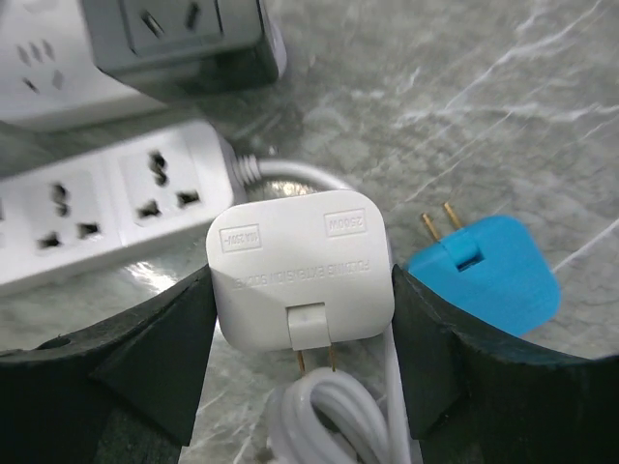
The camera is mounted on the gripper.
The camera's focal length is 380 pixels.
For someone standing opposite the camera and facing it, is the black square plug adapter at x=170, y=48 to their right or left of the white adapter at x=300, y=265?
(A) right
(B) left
(A)
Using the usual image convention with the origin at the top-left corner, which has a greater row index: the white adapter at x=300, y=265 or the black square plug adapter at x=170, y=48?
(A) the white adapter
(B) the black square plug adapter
(A)
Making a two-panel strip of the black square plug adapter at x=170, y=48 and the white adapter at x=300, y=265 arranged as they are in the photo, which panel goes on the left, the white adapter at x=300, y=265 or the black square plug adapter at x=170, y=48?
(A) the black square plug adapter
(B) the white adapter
(A)
